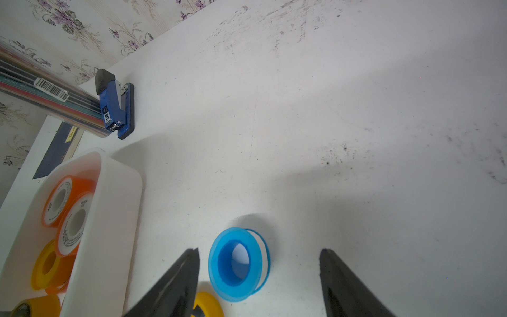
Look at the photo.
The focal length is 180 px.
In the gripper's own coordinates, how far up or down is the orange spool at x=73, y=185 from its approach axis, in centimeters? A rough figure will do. 6 down
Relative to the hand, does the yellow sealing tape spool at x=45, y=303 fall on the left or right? left
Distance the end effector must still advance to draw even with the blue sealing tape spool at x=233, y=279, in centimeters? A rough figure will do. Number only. 4
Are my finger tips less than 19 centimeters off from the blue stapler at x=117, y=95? no
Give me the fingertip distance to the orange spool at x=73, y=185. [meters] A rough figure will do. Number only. 0.31
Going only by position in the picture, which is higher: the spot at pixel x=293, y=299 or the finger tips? the finger tips
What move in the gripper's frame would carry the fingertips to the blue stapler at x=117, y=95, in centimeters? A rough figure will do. 29 to the left; 3 up; 32 forward
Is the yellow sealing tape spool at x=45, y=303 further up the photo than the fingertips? no
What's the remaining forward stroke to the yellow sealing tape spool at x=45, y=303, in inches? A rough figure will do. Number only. 2
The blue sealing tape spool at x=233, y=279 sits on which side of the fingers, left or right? left
